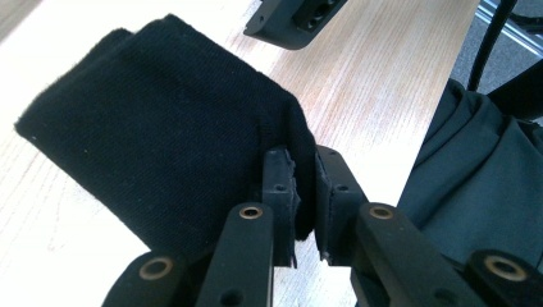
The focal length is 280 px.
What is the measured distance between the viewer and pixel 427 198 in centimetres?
20.7

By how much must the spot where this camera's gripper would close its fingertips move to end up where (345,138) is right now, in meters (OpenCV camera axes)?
(0.028, -0.015, 0.029)

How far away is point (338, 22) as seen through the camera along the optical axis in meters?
0.153

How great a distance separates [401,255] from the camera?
56mm

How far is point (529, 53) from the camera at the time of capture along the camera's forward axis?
114.9cm

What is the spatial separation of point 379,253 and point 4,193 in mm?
142

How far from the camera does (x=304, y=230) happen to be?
0.092 m

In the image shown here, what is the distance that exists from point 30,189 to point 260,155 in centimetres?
9.9

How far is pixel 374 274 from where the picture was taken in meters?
0.065

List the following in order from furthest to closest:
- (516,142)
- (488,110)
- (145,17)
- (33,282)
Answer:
(488,110)
(516,142)
(145,17)
(33,282)

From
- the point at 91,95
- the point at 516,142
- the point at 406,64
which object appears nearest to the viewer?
the point at 91,95

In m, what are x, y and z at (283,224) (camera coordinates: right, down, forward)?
(0.003, 0.020, 0.077)

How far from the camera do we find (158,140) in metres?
0.083

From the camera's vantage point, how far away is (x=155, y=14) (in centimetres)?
13.5

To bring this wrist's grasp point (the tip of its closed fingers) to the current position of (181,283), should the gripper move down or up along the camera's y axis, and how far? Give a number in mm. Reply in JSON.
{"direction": "down", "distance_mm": 18}

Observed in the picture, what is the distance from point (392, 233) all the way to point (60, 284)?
0.418ft

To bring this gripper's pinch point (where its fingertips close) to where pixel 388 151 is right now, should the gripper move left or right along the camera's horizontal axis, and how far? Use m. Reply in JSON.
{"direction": "right", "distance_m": 0.052}

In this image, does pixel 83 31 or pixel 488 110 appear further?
pixel 488 110

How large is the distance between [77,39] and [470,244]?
0.865ft

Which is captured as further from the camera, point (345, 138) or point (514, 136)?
point (514, 136)

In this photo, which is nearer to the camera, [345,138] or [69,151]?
[69,151]

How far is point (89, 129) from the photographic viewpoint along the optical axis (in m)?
0.077

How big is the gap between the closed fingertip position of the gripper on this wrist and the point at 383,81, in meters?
0.080

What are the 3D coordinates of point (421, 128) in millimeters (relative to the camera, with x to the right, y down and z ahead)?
(82, -14, 152)

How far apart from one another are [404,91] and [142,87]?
134 millimetres

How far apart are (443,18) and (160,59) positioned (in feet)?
0.562

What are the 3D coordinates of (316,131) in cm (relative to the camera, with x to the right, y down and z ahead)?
(2.3, -1.1, 14.1)
